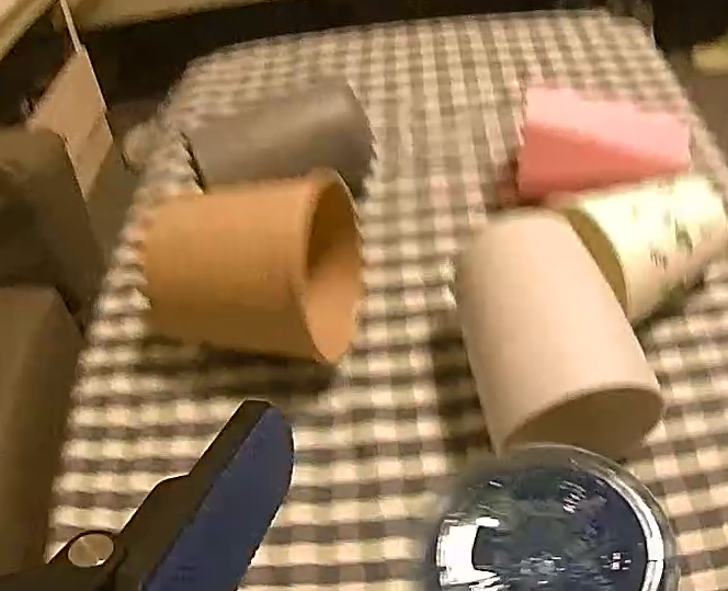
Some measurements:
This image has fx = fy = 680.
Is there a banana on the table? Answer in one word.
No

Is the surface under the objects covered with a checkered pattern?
Yes, the surface has a checkered pattern.

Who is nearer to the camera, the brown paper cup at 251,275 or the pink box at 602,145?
brown paper cup

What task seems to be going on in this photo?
A gripper seems to be getting ready to pick up or sort cups that are lying on a table.

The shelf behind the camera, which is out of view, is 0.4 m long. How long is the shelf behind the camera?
The shelf behind the camera is 0.4 m long.

